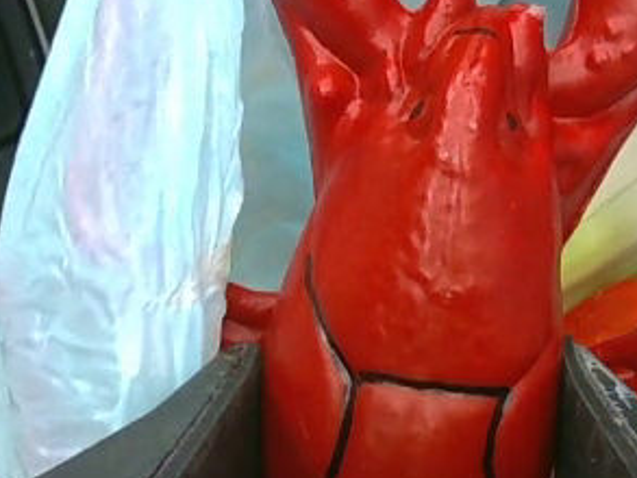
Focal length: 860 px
Prompt: How far away does the spot at x=468, y=374 sit from the point where this was shot?
Response: 11.8cm

Prompt: Tell me the distance between the camera and the spot at x=457, y=153.
Response: 12.0cm

Prompt: In this picture, how far from the camera is the spot at x=503, y=144?
Response: 12.1cm

Prompt: Please tell me the depth of the spot at x=557, y=114 as seen from the camera.
Response: 13.2cm

Prompt: Tell me how far into the scene the spot at x=522, y=92 sits, measured from the camera.
Response: 12.4cm

Prompt: What depth would a depth sensor at the camera report for the spot at x=27, y=266?
Response: 14.9cm

